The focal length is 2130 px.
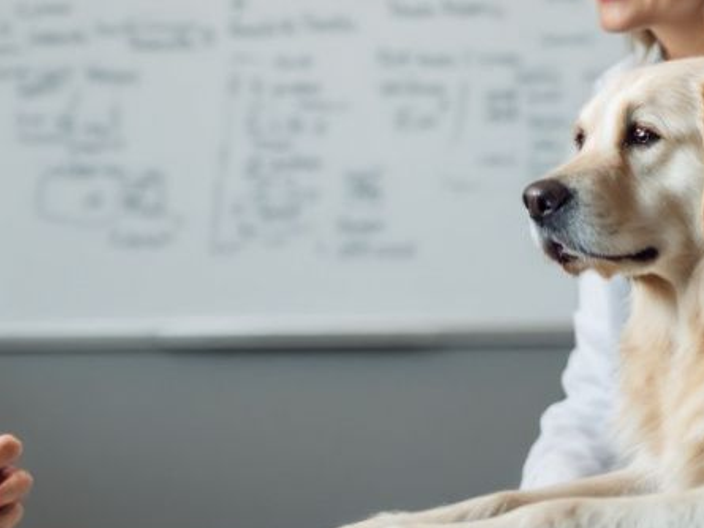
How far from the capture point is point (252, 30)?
4.09 m

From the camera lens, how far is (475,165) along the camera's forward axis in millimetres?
4057

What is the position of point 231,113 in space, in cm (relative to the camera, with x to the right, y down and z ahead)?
(-23, -29, 409)

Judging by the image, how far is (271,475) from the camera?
412 centimetres

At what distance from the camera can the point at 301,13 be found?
408 centimetres

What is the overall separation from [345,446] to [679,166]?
252 cm

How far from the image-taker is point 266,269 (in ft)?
13.4

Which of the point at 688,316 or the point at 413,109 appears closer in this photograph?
the point at 688,316

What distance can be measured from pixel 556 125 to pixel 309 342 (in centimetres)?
62

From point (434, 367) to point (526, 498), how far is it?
8.19 feet

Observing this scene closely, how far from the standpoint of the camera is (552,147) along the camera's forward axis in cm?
403

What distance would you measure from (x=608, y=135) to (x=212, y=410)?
251cm

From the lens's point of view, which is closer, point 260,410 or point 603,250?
point 603,250

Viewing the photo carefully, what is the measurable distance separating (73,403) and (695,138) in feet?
8.68

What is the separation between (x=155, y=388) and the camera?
413 centimetres

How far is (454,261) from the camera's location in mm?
4068

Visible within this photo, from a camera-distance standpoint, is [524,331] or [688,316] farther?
[524,331]

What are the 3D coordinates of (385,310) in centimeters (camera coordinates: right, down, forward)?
(6, 9, 409)

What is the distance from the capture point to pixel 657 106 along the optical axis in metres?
1.67

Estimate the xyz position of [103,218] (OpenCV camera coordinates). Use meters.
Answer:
(-0.48, -0.09, 4.12)

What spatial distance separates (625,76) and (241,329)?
2348 millimetres
